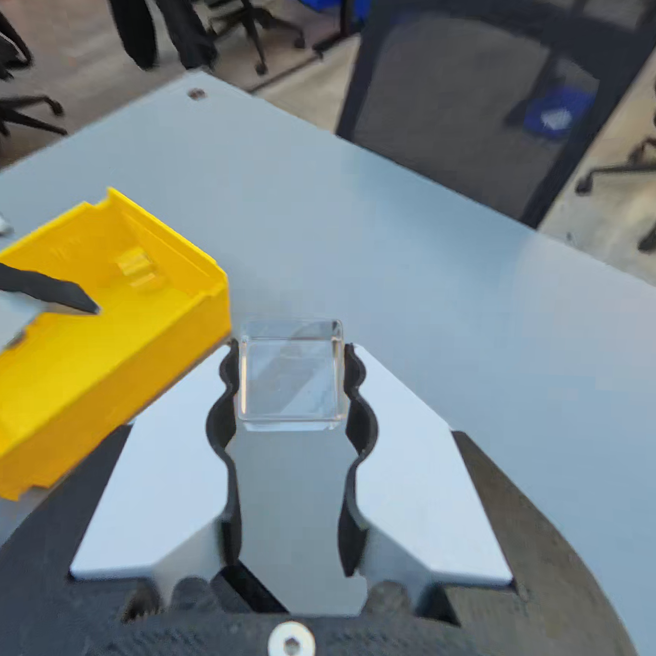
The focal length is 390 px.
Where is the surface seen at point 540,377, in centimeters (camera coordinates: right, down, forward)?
(23.8, 6.3, 46.0)

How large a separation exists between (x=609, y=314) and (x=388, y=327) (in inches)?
10.68

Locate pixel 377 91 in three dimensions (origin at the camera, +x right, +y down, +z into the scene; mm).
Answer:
(82, -409, 773)

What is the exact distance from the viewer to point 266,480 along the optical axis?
37.4cm

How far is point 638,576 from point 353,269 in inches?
17.19

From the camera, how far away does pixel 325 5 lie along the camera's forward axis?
3112 mm

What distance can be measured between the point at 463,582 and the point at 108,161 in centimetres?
80.1

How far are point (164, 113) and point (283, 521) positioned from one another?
2.497 ft

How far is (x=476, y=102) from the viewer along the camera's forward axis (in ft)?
2.18

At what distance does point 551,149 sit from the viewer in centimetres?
61.5

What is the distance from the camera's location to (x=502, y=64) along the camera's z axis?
62.8 cm

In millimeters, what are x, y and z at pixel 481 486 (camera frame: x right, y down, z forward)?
(30, 33, 77)

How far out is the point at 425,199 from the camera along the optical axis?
0.64 metres

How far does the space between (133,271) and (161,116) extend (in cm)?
42.6

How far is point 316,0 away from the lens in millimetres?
3056

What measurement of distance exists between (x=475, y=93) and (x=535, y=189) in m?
0.17

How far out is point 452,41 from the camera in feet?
2.19

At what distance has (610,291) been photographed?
0.54 meters
